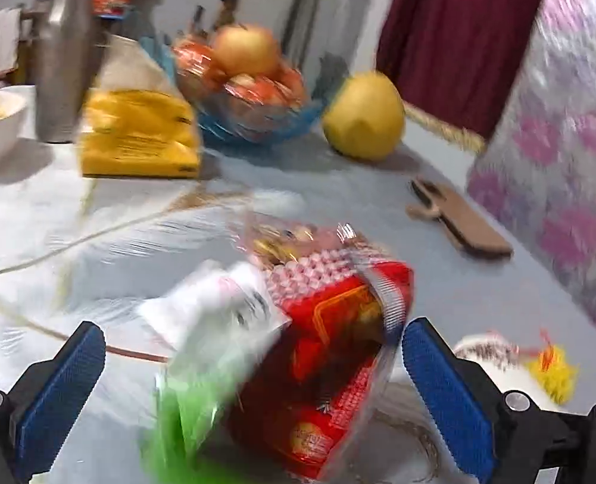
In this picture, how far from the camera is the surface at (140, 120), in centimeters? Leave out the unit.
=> 32
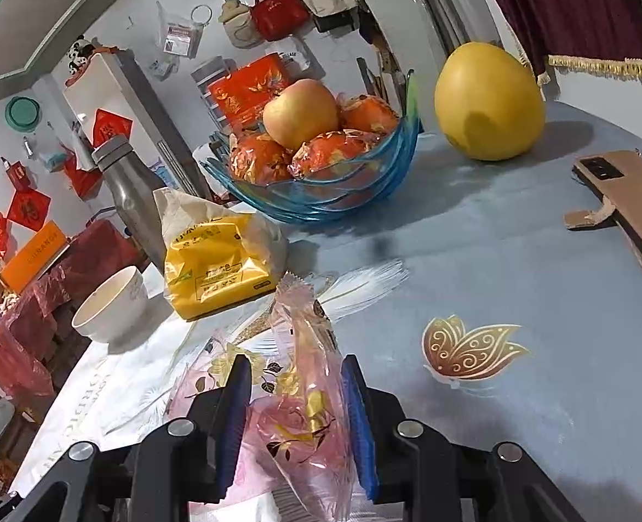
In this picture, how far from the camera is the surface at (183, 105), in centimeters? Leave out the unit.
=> 214
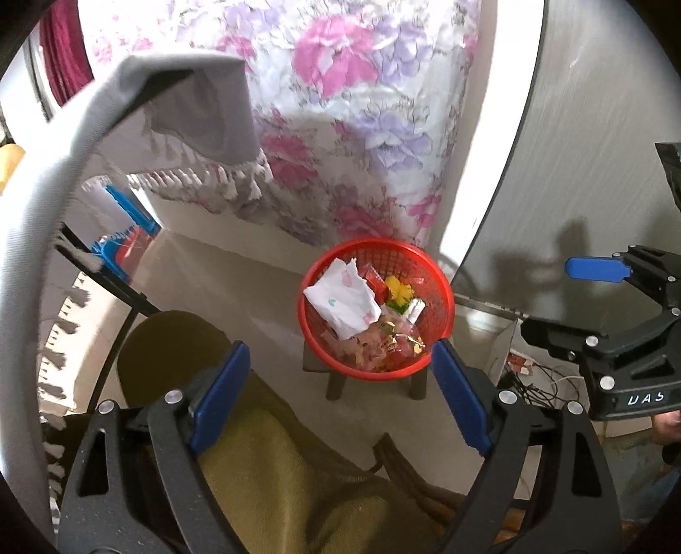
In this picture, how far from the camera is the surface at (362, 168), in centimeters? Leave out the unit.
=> 33
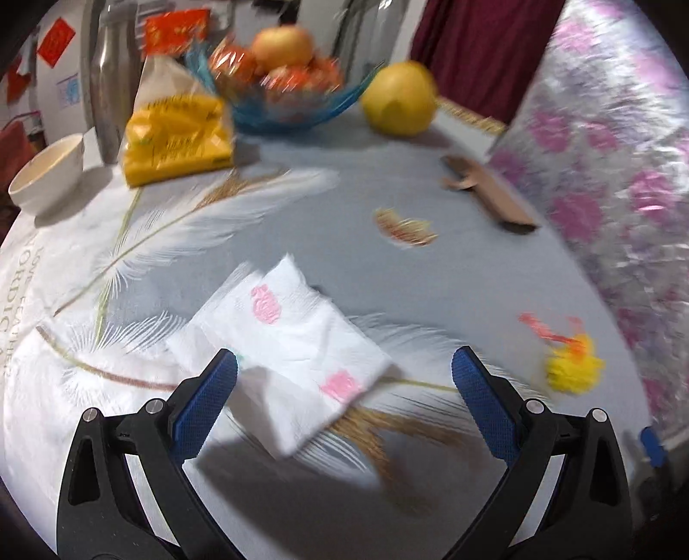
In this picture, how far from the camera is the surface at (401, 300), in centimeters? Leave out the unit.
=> 18
